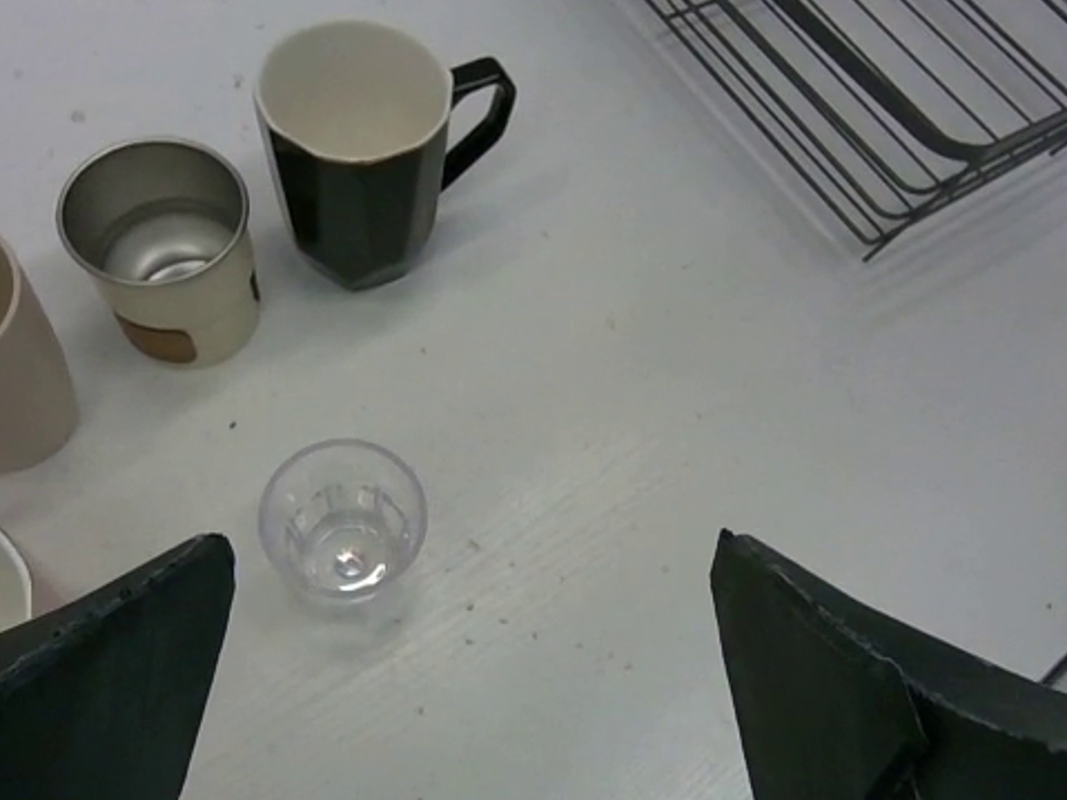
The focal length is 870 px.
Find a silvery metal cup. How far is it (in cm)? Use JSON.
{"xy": [154, 208], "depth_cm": 40.4}
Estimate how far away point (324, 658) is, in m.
0.377
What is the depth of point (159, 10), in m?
0.512
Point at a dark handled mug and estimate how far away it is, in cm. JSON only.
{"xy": [353, 96], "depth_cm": 37.8}
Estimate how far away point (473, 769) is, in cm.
36.7
